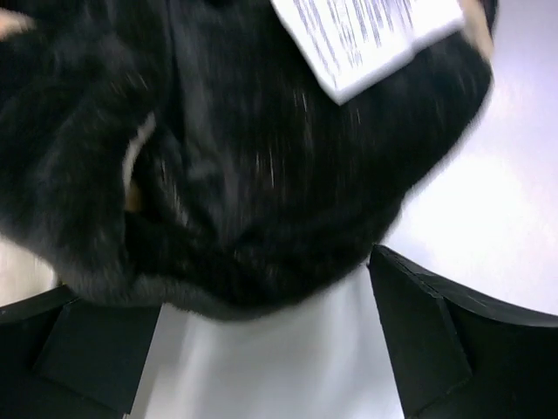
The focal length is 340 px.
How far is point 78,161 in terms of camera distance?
0.096 metres

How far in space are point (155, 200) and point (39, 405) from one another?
6.2 cm

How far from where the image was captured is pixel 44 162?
97 millimetres

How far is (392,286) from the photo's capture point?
0.119 m

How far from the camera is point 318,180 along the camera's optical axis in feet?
0.389

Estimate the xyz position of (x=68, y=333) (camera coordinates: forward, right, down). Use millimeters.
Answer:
(81, -51, 29)

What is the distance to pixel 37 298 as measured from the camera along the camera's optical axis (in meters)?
0.089

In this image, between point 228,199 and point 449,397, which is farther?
point 228,199

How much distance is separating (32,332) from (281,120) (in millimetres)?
88

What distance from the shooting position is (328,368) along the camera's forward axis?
0.175 metres

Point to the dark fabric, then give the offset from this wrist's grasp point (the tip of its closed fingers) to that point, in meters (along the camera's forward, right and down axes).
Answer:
[245, 175], offset (-0.036, -0.006, -0.029)

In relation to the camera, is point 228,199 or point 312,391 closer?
point 228,199

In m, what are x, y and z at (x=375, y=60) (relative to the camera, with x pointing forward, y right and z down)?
(0.115, 0.032, -0.052)

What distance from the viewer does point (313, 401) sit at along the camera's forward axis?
175mm

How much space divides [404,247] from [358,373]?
0.224ft

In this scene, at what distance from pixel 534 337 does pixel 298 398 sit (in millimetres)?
148

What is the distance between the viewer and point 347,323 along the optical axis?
0.174 metres

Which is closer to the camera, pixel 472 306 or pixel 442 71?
pixel 472 306
